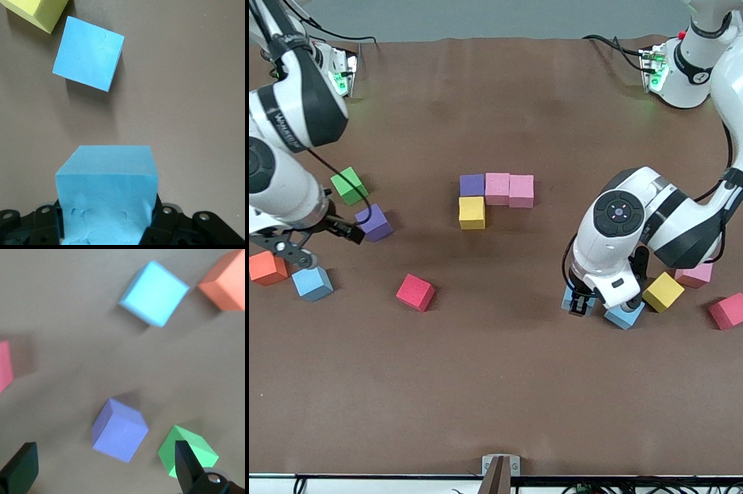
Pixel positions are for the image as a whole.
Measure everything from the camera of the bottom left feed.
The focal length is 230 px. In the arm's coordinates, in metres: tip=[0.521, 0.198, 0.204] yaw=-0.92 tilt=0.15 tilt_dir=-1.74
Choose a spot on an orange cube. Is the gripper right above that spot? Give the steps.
Orange cube: pixel (238, 278)
Going straight down, the gripper lands at: (100, 369)
Offset right in the picture ≈ 0.182 m
Offset up in the picture ≈ 0.132 m
Picture right, in the arm's axes = (cos(yaw), sin(yaw)) = (cos(-0.92), sin(-0.92)) = (0.606, -0.796)
Picture up, in the arm's axes = (-sin(yaw), cos(yaw)) = (0.796, 0.606)
Move = offset right · picture right + offset up · picture up = 0.182 · (0.606, -0.796) + 0.132 · (0.796, 0.606) = (0.215, -0.065) m
Target = tip + move = (0.521, 0.198) + (0.215, -0.065) = (0.736, 0.133) m
Length of the move = √(0.215² + (-0.065)²) = 0.225 m
Lined up (within 0.02 m)? 0.225 ≥ 0.02, so no
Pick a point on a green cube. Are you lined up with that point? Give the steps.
Green cube: pixel (168, 451)
Going straight down, the gripper lands at: (100, 369)
Offset right in the picture ≈ 0.109 m
Offset up in the picture ≈ -0.141 m
Picture right, in the arm's axes = (cos(yaw), sin(yaw)) = (cos(-0.92), sin(-0.92)) = (0.606, -0.796)
Picture up, in the arm's axes = (-sin(yaw), cos(yaw)) = (0.796, 0.606)
Move = offset right · picture right + offset up · picture up = 0.109 · (0.606, -0.796) + (-0.141) · (0.796, 0.606) = (-0.046, -0.172) m
Target = tip + move = (0.521, 0.198) + (-0.046, -0.172) = (0.475, 0.026) m
Length of the move = √((-0.046)² + (-0.172)²) = 0.178 m
Lined up (within 0.02 m)? 0.178 ≥ 0.02, so no
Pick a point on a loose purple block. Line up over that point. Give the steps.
Loose purple block: pixel (119, 430)
Going straight down, the gripper lands at: (100, 369)
Offset right in the picture ≈ 0.023 m
Offset up in the picture ≈ -0.077 m
Picture right, in the arm's axes = (cos(yaw), sin(yaw)) = (cos(-0.92), sin(-0.92)) = (0.606, -0.796)
Picture up, in the arm's axes = (-sin(yaw), cos(yaw)) = (0.796, 0.606)
Move = offset right · picture right + offset up · picture up = 0.023 · (0.606, -0.796) + (-0.077) · (0.796, 0.606) = (-0.047, -0.065) m
Target = tip + move = (0.521, 0.198) + (-0.047, -0.065) = (0.474, 0.133) m
Length of the move = √((-0.047)² + (-0.065)²) = 0.080 m
Lined up to begin with (within 0.02 m)? 0.080 ≥ 0.02, so no
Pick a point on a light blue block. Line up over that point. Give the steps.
Light blue block: pixel (154, 292)
Going straight down, the gripper lands at: (100, 369)
Offset right in the picture ≈ 0.070 m
Offset up in the picture ≈ 0.112 m
Picture right, in the arm's axes = (cos(yaw), sin(yaw)) = (cos(-0.92), sin(-0.92)) = (0.606, -0.796)
Picture up, in the arm's axes = (-sin(yaw), cos(yaw)) = (0.796, 0.606)
Move = offset right · picture right + offset up · picture up = 0.070 · (0.606, -0.796) + 0.112 · (0.796, 0.606) = (0.132, 0.012) m
Target = tip + move = (0.521, 0.198) + (0.132, 0.012) = (0.653, 0.210) m
Length of the move = √(0.132² + 0.012²) = 0.133 m
Lined up to begin with (within 0.02 m)? 0.133 ≥ 0.02, so no
